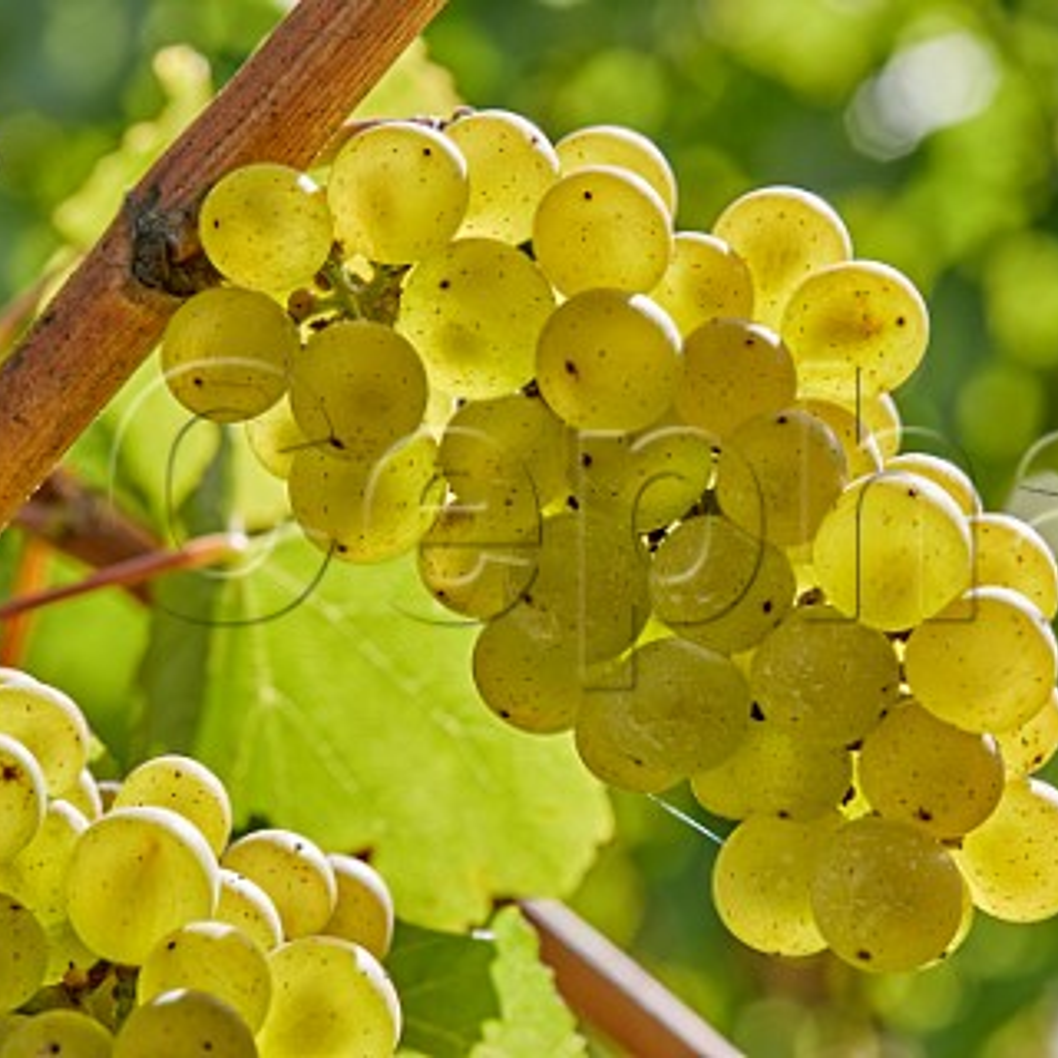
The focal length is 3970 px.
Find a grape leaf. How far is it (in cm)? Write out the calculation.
Position in the image: (385, 738)
Edges: (173, 603), (570, 887)
Apparent span = √((570 - 173)² + (887 - 603)²) = 488 px
True span ≈ 6.0 cm
Distance = focal length × true span / apparent span = 3970 × 6.0 / 488 = 48.8 cm
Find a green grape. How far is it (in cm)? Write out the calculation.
Position in the image: (666, 712)
Edges: (576, 745), (745, 682)
Apparent span = √((745 - 576)² + (745 - 682)²) = 180 px
True span ≈ 1.6 cm
Distance = focal length × true span / apparent span = 3970 × 1.6 / 180 = 35.3 cm
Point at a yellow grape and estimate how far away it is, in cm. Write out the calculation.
Position in the image: (983, 662)
Edges: (907, 679), (1056, 646)
Apparent span = √((1056 - 907)² + (679 - 646)²) = 153 px
True span ≈ 1.4 cm
Distance = focal length × true span / apparent span = 3970 × 1.4 / 153 = 36.3 cm
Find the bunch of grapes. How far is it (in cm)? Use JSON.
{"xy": [659, 507], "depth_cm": 36.7}
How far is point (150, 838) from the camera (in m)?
0.349
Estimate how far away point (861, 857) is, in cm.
35.5
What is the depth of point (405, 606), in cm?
50.0
